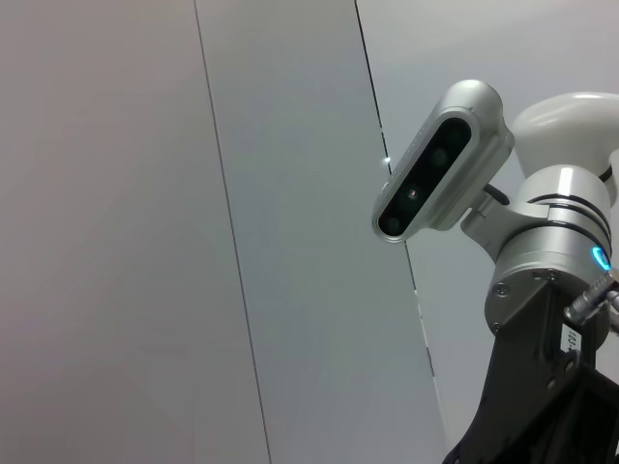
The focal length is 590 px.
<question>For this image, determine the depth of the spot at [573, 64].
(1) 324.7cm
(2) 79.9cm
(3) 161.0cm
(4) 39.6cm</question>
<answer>(2)</answer>
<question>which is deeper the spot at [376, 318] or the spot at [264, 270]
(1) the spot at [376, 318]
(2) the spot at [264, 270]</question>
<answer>(1)</answer>
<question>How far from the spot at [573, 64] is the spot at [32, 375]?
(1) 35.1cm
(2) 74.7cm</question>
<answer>(2)</answer>
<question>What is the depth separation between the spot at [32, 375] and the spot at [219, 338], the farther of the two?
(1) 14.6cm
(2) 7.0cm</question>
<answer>(1)</answer>
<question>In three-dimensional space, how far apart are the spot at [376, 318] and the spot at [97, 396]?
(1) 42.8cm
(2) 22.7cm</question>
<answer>(1)</answer>
